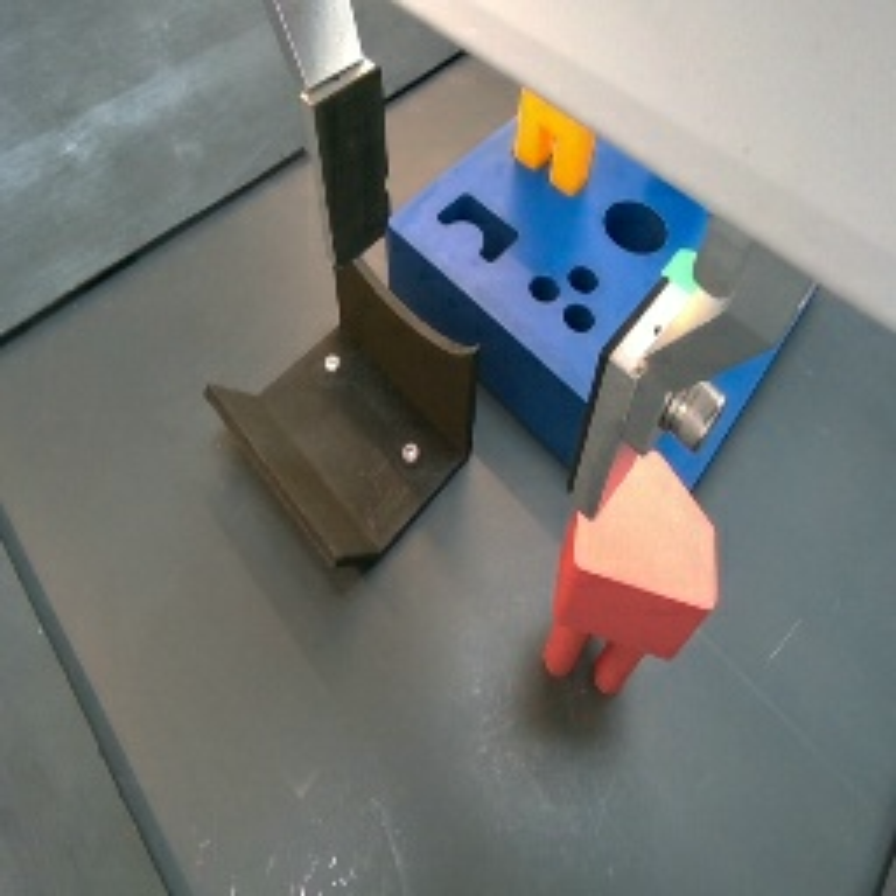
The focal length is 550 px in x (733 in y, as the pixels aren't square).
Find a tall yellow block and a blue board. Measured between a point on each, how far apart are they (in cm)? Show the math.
Tall yellow block: pixel (547, 131), depth ≈ 37.8 cm
Blue board: pixel (523, 271), depth ≈ 34.4 cm
Difference across the image ≈ 8.5 cm
Depth difference = 37.8 − 34.4 = 3.4 cm
Total distance = √(difference across the image² + depth difference²) = √(8.5² + 3.4²) = 9.2 cm
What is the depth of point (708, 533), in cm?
20.7
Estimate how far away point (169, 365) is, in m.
0.369
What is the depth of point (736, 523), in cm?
32.4
